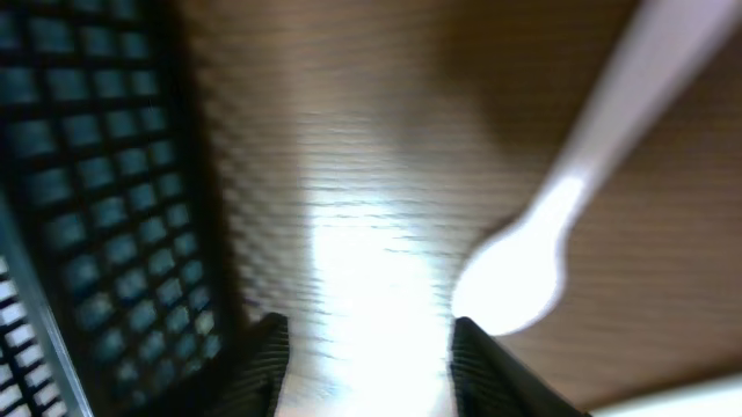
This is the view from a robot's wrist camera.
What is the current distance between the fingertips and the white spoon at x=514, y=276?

8.3 centimeters

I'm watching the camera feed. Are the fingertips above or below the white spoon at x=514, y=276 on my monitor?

below

